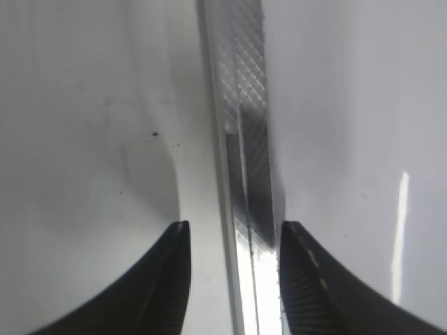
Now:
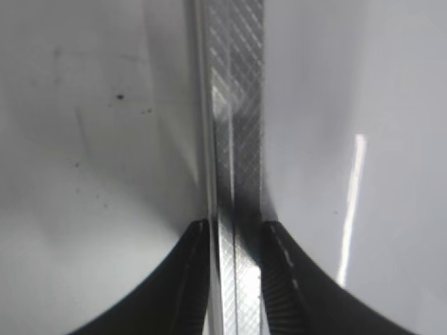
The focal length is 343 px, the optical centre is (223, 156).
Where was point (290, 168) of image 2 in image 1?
[303, 192]
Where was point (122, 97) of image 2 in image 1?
[156, 134]
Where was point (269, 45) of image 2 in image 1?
[276, 87]
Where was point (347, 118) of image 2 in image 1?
[352, 146]
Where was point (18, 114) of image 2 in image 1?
[76, 149]
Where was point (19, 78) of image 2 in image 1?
[77, 121]
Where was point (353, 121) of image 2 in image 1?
[358, 148]
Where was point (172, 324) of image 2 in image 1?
on the gripper
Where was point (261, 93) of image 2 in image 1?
[271, 126]
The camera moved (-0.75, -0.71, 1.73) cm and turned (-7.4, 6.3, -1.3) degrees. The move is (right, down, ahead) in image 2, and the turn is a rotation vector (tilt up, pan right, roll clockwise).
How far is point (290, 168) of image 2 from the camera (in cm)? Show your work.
Same point in image 1: (303, 192)
Lens distortion: small
Without the rotation = (303, 192) rotated by (7.4, -6.3, 1.3) degrees = (263, 149)
Shift in x = 263 - 290 = -27 px
Pixels from centre = 263 - 223 = 40 px
Depth = (focal length * move right - pixels from centre * move ahead) / shift = (343 * (-0.75) - 40 * 1.73) / (-27) = (-257.25 - 69.2) / (-27) = -326.45 / (-27) = 12.1 cm
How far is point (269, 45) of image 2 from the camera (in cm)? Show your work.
Same point in image 1: (276, 87)
Lens distortion: small
Without the rotation = (276, 87) rotated by (7.4, -6.3, 1.3) degrees = (241, 41)
Shift in x = 241 - 269 = -28 px
Pixels from centre = 241 - 223 = 18 px
Depth = (focal length * move right - pixels from centre * move ahead) / shift = (343 * (-0.75) - 18 * 1.73) / (-28) = (-257.25 - 31.14) / (-28) = -288.39 / (-28) = 10.3 cm
